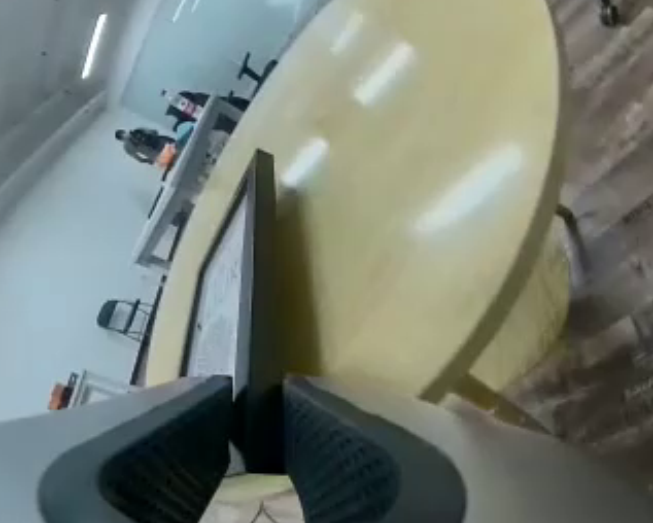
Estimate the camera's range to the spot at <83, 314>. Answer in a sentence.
Relative to the camera, the spot at <83, 314> sits at a depth of 336.3 cm.

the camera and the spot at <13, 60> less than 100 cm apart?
Nope.

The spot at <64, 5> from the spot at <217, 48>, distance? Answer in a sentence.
Measured point to point, the spot at <64, 5> and the spot at <217, 48> are 276.7 cm apart.

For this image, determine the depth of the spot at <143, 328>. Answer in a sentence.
The distance between the lens and the spot at <143, 328> is 388.0 cm.

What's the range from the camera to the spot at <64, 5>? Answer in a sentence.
The spot at <64, 5> has a depth from the camera of 279.9 cm.

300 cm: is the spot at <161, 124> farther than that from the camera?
Yep.

